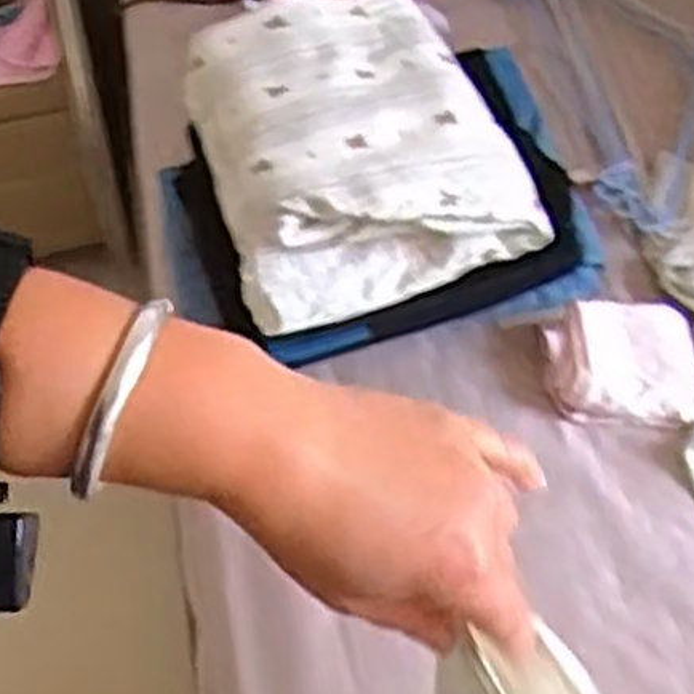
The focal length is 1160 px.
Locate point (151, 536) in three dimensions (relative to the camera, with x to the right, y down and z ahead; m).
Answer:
(-0.194, 0.187, 1.160)

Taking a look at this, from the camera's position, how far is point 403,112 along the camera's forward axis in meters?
0.869

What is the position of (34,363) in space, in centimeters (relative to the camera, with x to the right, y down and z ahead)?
(-9.2, 0.5, 33.8)

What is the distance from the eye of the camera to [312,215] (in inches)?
31.70

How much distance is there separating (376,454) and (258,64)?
2.042 ft

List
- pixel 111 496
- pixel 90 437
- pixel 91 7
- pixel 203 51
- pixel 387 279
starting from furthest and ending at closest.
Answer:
pixel 91 7 → pixel 111 496 → pixel 203 51 → pixel 387 279 → pixel 90 437

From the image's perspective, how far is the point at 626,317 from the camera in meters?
0.902

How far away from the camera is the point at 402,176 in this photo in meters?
0.819

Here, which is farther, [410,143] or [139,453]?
[410,143]

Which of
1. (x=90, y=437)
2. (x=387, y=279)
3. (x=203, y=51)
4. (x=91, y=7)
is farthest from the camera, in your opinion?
(x=91, y=7)

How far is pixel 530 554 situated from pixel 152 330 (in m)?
0.550

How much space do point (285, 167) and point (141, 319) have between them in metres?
0.487

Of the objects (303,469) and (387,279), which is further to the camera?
(387,279)

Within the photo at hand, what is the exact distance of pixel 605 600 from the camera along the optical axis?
80.9 centimetres

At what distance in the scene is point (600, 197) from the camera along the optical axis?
3.275 ft

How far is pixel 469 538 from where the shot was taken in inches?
14.46

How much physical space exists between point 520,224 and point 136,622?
0.617 m

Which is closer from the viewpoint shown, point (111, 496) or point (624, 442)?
point (624, 442)

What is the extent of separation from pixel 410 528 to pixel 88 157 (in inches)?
46.69

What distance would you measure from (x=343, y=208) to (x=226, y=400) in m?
0.462

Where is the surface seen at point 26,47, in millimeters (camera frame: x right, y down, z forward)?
(-405, -378, 1427)

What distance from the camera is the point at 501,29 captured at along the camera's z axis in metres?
1.156

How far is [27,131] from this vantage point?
1436mm
